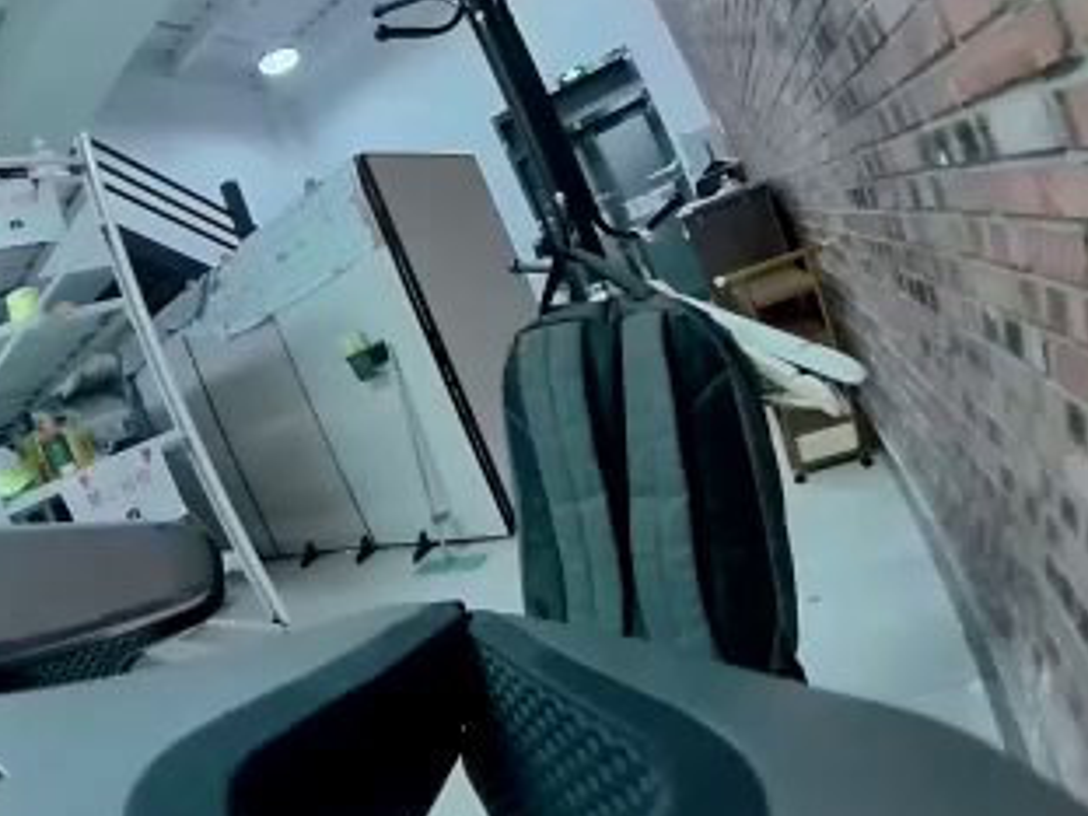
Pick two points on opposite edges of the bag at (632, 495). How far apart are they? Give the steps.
Physical size ≈ 24.9 cm
Opposite edges: (518, 507), (779, 481)
Apparent size = √((779 − 518)² + (507 − 481)²) = 262 px
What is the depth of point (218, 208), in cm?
444.3
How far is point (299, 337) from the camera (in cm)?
239.4
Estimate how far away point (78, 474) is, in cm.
106.3
